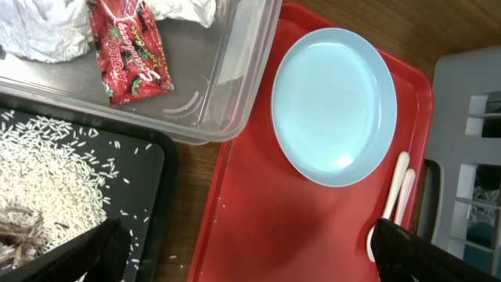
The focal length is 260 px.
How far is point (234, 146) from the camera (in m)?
0.270
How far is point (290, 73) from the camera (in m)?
0.289
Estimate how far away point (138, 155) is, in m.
0.234
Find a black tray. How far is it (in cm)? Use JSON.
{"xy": [157, 184], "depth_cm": 24.2}
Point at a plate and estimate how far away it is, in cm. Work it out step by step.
Pixel: (334, 106)
Edge pixels: (333, 28), (333, 186)
Apparent span = 186 - 28 = 158 px
True span ≈ 18.3 cm
Depth = focal length · true span / apparent span = 260 · 18.3 / 158 = 30.1 cm
